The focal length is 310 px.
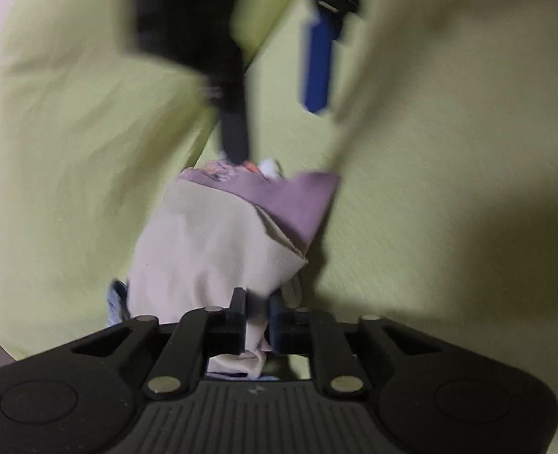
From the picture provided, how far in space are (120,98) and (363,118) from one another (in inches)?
17.51

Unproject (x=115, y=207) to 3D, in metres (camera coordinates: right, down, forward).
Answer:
(-0.316, -0.036, 0.546)

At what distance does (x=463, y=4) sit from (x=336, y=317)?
0.746 feet

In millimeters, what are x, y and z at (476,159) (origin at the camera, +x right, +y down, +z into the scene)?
(91, -30, 120)

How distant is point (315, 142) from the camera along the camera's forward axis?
0.773ft

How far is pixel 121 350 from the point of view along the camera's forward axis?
0.069 meters

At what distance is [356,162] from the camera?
188mm

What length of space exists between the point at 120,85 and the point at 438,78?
0.492 meters

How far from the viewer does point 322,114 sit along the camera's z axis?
0.805 ft

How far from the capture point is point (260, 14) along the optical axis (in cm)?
42.4

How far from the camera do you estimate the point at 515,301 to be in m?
0.086

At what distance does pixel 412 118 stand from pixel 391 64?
0.064 meters

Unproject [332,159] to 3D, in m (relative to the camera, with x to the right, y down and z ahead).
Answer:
(0.037, -0.047, 0.210)

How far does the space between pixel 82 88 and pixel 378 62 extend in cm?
48.2

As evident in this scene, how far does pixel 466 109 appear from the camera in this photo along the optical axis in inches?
5.16

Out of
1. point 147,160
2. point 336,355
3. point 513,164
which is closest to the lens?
point 336,355

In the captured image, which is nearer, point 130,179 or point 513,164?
point 513,164

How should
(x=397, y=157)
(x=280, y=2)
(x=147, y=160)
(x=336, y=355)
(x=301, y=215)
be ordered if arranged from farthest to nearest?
(x=147, y=160) > (x=280, y=2) > (x=301, y=215) > (x=397, y=157) > (x=336, y=355)

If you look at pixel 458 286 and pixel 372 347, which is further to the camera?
pixel 458 286

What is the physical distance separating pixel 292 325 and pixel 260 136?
274 millimetres

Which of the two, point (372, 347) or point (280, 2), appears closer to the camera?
point (372, 347)

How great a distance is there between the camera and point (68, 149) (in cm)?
46.3

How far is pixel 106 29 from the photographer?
0.377 metres
